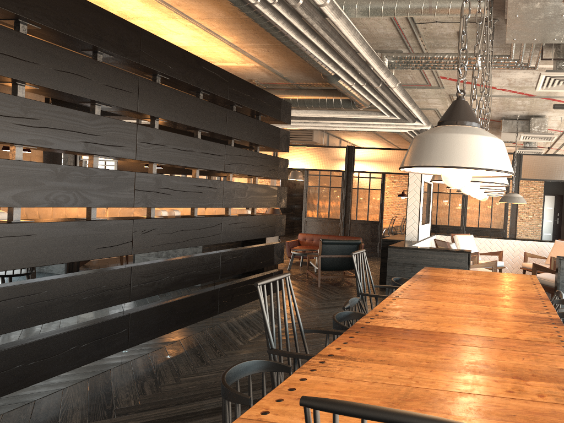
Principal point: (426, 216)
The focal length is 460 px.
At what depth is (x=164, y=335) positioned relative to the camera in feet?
13.9

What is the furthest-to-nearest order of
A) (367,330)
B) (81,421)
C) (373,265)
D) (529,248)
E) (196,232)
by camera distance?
(373,265), (529,248), (196,232), (81,421), (367,330)

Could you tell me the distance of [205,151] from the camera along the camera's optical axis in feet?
15.0

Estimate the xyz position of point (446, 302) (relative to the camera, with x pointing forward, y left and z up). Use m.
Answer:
(3.14, -0.14, -0.59)

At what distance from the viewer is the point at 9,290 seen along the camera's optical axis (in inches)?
110

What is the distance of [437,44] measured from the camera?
15.5ft

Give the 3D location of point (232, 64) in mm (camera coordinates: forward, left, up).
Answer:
(5863, 2496, 1937)

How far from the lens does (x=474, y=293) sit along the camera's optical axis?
139 inches

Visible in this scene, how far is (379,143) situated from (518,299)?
10205 mm

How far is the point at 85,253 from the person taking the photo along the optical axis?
3310mm

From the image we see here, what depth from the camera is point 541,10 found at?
10.6 ft

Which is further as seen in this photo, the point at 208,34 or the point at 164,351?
the point at 208,34

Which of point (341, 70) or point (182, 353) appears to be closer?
point (182, 353)

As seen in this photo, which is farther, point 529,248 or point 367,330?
point 529,248

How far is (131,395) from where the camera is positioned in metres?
3.22

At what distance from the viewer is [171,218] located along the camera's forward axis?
4.16 meters

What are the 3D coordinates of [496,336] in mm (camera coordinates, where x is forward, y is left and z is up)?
(2360, -359, -622)

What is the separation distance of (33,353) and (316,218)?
9.31 m

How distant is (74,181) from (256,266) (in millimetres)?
2675

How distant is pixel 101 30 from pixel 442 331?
3267mm

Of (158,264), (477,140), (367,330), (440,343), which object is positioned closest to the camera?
(477,140)

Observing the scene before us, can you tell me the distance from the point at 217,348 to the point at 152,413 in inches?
51.7

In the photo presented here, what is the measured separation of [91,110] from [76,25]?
24.6 inches
